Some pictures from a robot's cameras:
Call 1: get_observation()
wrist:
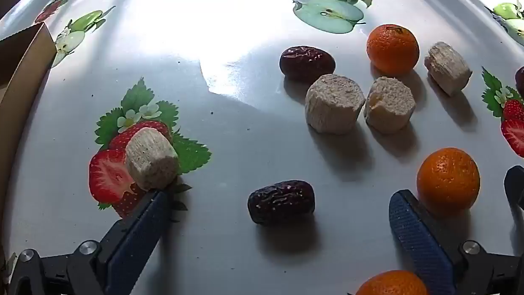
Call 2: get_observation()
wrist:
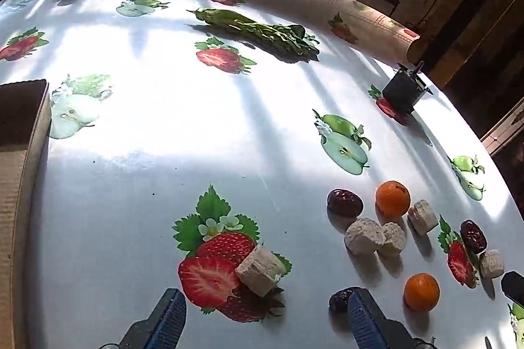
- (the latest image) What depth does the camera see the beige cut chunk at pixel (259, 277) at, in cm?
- I'd say 16 cm.
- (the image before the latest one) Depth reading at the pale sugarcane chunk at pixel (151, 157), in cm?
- The depth is 10 cm.
